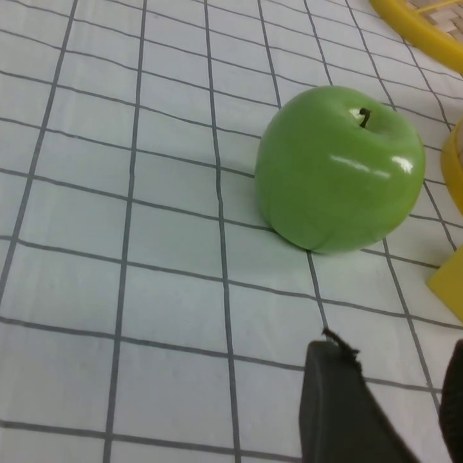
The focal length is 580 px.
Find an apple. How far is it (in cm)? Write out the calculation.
Pixel: (341, 158)
Opposite edges: (296, 245), (376, 101)
Apparent size = sqrt((376 - 296)**2 + (245 - 101)**2) = 165 px
Actual size ~ 7.7 cm
Distance from the camera = focal length * actual size / apparent size = 580 * 7.7 / 165 = 27.1 cm
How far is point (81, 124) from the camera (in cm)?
31.3
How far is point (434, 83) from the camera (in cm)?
48.6
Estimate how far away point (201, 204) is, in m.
0.298
